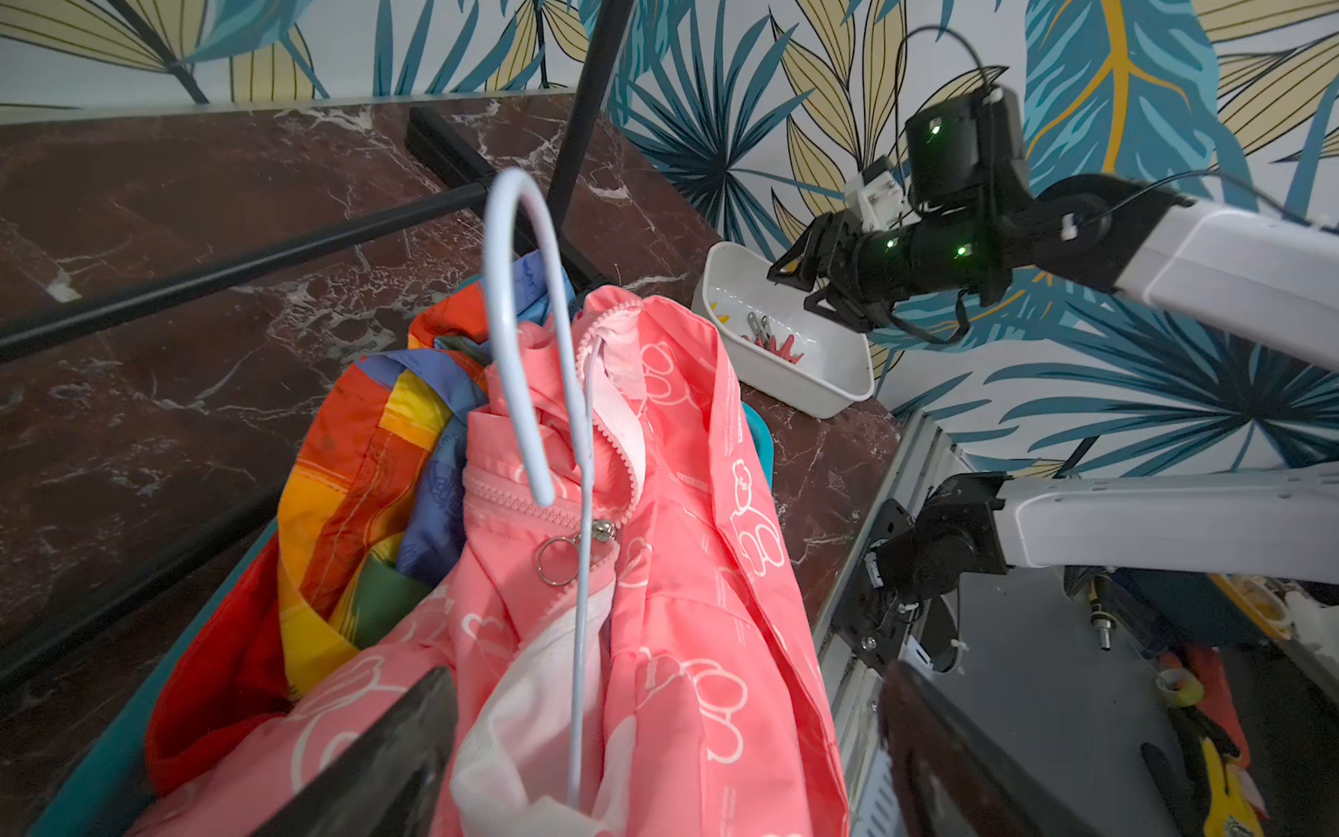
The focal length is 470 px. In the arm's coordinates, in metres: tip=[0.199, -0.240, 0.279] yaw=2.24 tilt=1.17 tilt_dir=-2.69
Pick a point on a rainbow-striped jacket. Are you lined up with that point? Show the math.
Rainbow-striped jacket: pixel (377, 464)
Going straight down, the gripper lands at: (556, 723)
Gap right in the picture ~ -0.085 m
Gap up in the picture ~ 0.102 m
Picture right, in the arm's axes = (cos(yaw), sin(yaw)) = (cos(2.24), sin(2.24)) = (-0.620, 0.784)
Picture up, in the arm's axes = (-sin(yaw), cos(yaw)) = (-0.784, -0.620)
Move = gap right * picture right + gap up * picture up = -0.085 * (-0.620, 0.784) + 0.102 * (-0.784, -0.620) = (-0.027, -0.130) m
Target = tip + move = (0.199, -0.240) + (-0.027, -0.130) = (0.172, -0.370) m
Distance to move = sqrt((-0.027)**2 + (-0.130)**2) = 0.133 m
Lined up (within 0.02 m)? 0.133 >= 0.02, so no
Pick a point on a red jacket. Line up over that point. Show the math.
Red jacket: pixel (210, 681)
Going straight down, the gripper lands at: (556, 723)
Gap right in the picture ~ -0.112 m
Gap up in the picture ~ 0.015 m
Picture right, in the arm's axes = (cos(yaw), sin(yaw)) = (cos(2.24), sin(2.24)) = (-0.620, 0.784)
Picture up, in the arm's axes = (-sin(yaw), cos(yaw)) = (-0.784, -0.620)
Move = gap right * picture right + gap up * picture up = -0.112 * (-0.620, 0.784) + 0.015 * (-0.784, -0.620) = (0.058, -0.097) m
Target = tip + move = (0.199, -0.240) + (0.058, -0.097) = (0.257, -0.337) m
Distance to move = sqrt(0.058**2 + (-0.097)**2) = 0.113 m
Lined up already (within 0.02 m)? 0.113 >= 0.02, so no
